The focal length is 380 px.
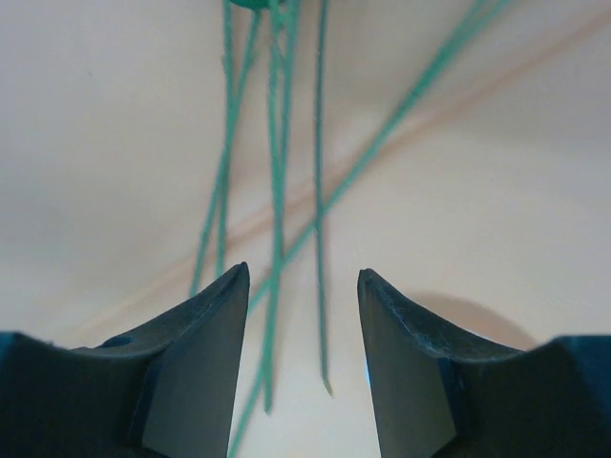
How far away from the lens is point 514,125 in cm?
22.2

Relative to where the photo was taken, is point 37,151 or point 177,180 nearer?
point 177,180

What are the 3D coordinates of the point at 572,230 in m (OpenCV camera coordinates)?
(0.160, 0.002, 0.224)

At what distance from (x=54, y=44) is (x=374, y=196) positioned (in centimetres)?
26.4

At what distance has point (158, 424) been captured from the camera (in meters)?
0.064

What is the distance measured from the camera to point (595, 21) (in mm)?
205

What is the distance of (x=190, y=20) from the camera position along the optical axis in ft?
0.834

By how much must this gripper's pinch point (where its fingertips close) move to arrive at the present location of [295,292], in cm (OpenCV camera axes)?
(-0.7, 2.7, 11.9)

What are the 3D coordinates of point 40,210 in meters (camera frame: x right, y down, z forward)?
(-0.220, -0.014, 0.306)

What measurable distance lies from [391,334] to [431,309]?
173 millimetres

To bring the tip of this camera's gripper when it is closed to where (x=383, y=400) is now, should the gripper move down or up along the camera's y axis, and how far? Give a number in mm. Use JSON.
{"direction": "down", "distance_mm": 28}

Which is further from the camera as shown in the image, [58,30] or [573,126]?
[58,30]

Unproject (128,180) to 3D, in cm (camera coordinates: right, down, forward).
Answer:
(-13.6, -3.6, 28.4)

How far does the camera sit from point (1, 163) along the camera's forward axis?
0.308m

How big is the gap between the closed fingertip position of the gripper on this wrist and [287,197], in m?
0.117

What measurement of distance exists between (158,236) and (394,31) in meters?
0.217

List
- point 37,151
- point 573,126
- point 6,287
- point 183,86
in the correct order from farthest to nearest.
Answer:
point 6,287
point 37,151
point 183,86
point 573,126

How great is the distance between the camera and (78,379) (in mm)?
45

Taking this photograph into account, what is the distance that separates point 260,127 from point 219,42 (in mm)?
63

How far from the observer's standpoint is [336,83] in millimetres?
240

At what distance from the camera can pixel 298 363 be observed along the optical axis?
277 mm

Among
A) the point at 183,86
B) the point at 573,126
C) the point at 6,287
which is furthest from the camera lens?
the point at 6,287

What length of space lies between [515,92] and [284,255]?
0.176 meters

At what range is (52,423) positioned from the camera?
0.134 feet

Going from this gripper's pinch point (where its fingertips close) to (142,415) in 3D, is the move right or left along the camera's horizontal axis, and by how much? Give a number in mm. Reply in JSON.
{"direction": "left", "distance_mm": 24}

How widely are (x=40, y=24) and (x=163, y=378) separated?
332 mm

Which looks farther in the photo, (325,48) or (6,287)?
(6,287)
